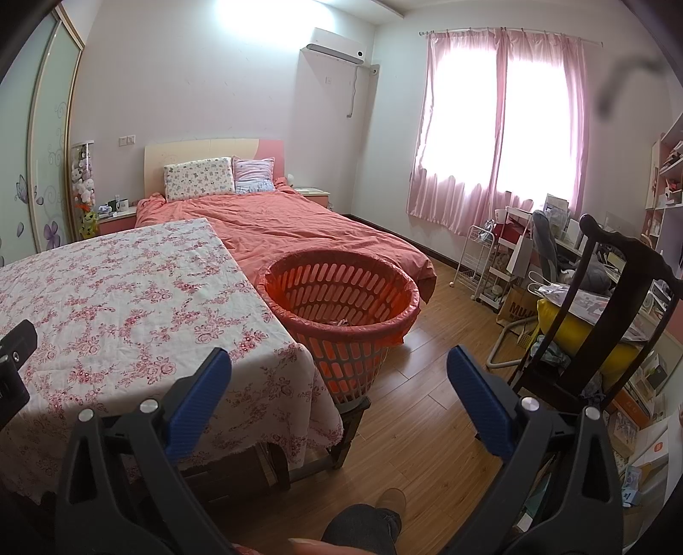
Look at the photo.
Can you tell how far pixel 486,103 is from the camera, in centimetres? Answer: 178.4cm, roughly.
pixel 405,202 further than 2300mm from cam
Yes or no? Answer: Yes
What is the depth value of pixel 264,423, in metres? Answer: Approximately 0.301m.
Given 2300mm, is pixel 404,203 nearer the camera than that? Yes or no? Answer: No
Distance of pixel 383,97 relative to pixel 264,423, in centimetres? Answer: roughly 361.1cm
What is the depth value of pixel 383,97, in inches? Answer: The depth is 109.4in.
